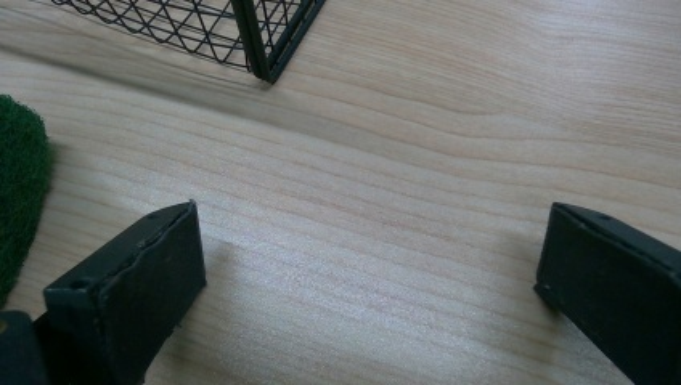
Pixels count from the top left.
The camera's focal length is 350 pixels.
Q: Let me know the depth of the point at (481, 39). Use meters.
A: Depth: 0.139 meters.
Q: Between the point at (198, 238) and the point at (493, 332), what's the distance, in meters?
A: Around 0.078 meters.
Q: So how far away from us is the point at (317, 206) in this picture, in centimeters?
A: It's about 10.7 centimeters away.
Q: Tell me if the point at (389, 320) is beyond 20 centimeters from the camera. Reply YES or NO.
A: NO
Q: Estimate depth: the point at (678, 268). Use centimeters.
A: Close to 5.6 centimeters.
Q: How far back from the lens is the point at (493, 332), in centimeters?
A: It's roughly 9.0 centimeters from the lens.
